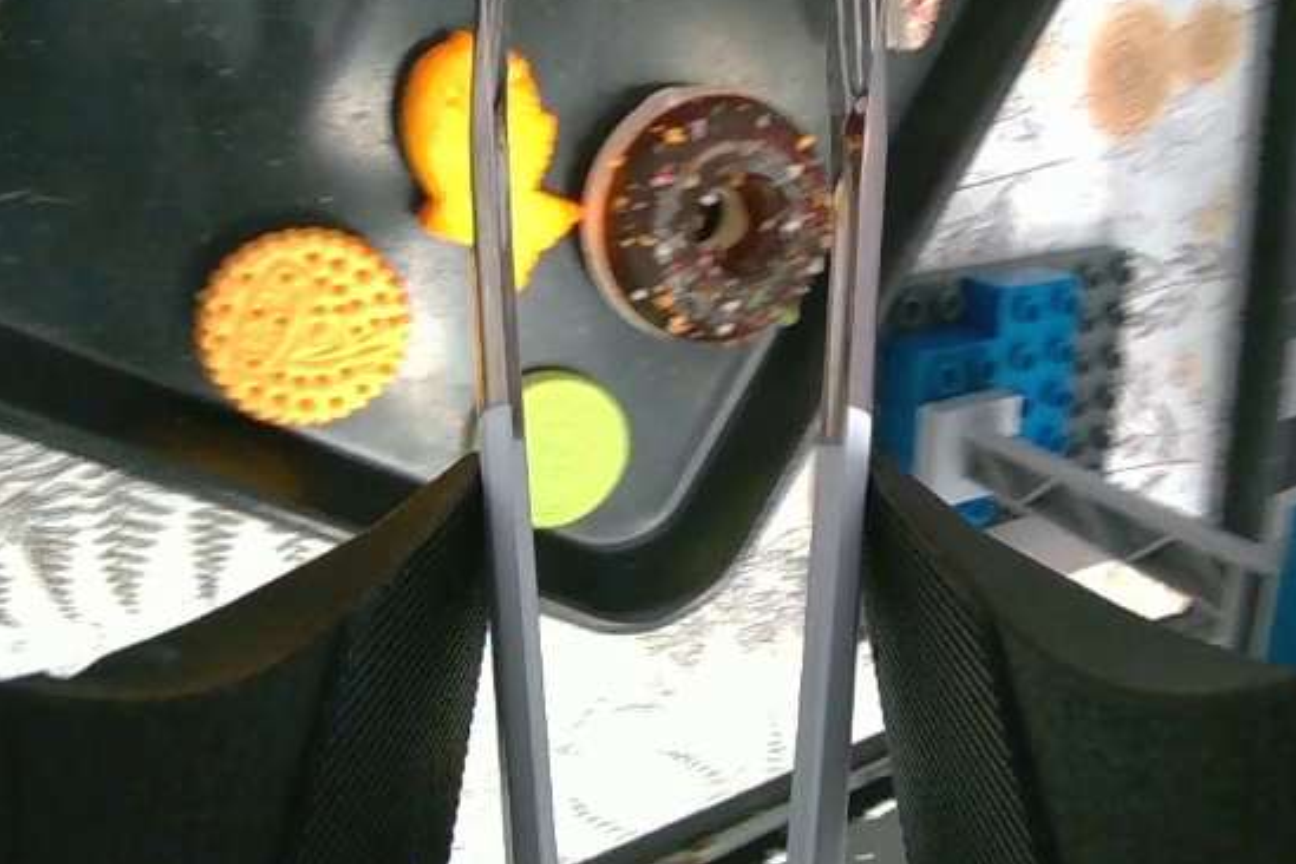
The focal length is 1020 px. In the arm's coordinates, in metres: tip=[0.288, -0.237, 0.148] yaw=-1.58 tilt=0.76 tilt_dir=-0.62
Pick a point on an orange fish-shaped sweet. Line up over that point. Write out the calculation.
Orange fish-shaped sweet: at (437, 81)
Where the gripper would land: (440, 286)
Offset right in the picture ≈ -0.001 m
Offset up in the picture ≈ 0.051 m
Picture right, in the arm's axes = (cos(yaw), sin(yaw)) = (cos(-1.58), sin(-1.58)) = (-0.009, -1.000)
Picture up, in the arm's axes = (-sin(yaw), cos(yaw)) = (1.000, -0.009)
Move = offset right * picture right + offset up * picture up = -0.001 * (-0.009, -1.000) + 0.051 * (1.000, -0.009) = (0.051, 0.001) m
New position = tip + move = (0.288, -0.237) + (0.051, 0.001) = (0.339, -0.236) m
Distance to move = sqrt(0.051^2 + 0.001^2) = 0.051 m
Lined up already (within 0.02 m)? 0.051 >= 0.02, so no
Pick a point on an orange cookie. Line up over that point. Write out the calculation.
Orange cookie: at (305, 317)
Where the gripper would land: (440, 286)
Offset right in the picture ≈ -0.034 m
Offset up in the picture ≈ -0.002 m
Picture right, in the arm's axes = (cos(yaw), sin(yaw)) = (cos(-1.58), sin(-1.58)) = (-0.009, -1.000)
Picture up, in the arm's axes = (-sin(yaw), cos(yaw)) = (1.000, -0.009)
Move = offset right * picture right + offset up * picture up = -0.034 * (-0.009, -1.000) + (-0.002) * (1.000, -0.009) = (-0.002, 0.034) m
New position = tip + move = (0.288, -0.237) + (-0.002, 0.034) = (0.286, -0.203) m
Distance to move = sqrt((-0.002)^2 + 0.034^2) = 0.034 m
Lined up already (within 0.02 m)? 0.034 >= 0.02, so no
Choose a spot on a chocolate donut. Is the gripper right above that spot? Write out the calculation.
Chocolate donut: at (709, 182)
Where the gripper would land: (440, 286)
Offset right in the picture ≈ 0.063 m
Offset up in the picture ≈ 0.026 m
Picture right, in the arm's axes = (cos(yaw), sin(yaw)) = (cos(-1.58), sin(-1.58)) = (-0.009, -1.000)
Picture up, in the arm's axes = (-sin(yaw), cos(yaw)) = (1.000, -0.009)
Move = offset right * picture right + offset up * picture up = 0.063 * (-0.009, -1.000) + 0.026 * (1.000, -0.009) = (0.025, -0.063) m
New position = tip + move = (0.288, -0.237) + (0.025, -0.063) = (0.313, -0.300) m
Distance to move = sqrt(0.025^2 + (-0.063)^2) = 0.068 m
Lined up (within 0.02 m)? 0.068 >= 0.02, so no
